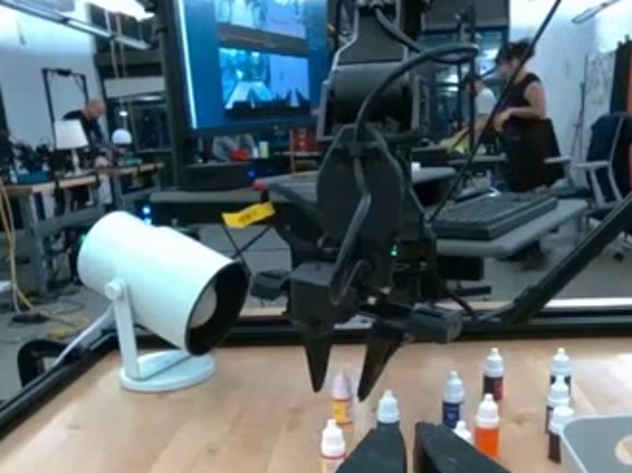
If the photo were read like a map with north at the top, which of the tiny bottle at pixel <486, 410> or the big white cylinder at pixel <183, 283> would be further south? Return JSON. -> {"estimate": "the tiny bottle"}
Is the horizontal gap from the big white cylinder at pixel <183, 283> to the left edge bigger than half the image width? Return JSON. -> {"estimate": "no"}
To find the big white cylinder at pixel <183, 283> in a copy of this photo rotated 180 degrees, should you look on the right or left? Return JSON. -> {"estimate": "right"}
